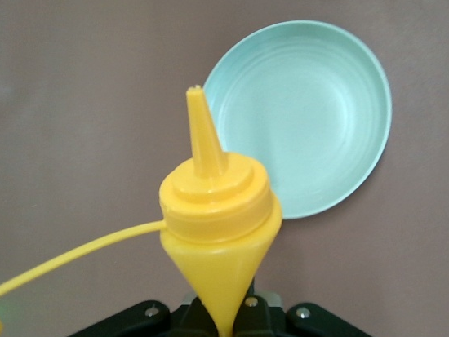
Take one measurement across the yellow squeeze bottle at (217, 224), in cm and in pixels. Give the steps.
Physical size ≈ 3.7 cm
Opposite edges: (161, 209), (271, 240)
Size in the image = √((271 − 161)² + (240 − 209)²) = 114 px
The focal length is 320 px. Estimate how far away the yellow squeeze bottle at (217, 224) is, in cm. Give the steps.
Distance from the camera = focal length × physical size ÷ size in the image = 320 × 3.7 ÷ 114 = 10.4 cm
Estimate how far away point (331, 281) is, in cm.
29.8
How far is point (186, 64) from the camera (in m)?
0.392
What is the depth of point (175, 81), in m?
0.394
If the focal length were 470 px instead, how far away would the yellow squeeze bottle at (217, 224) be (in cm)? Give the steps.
Distance from the camera = focal length × physical size ÷ size in the image = 470 × 3.7 ÷ 114 = 15.3 cm
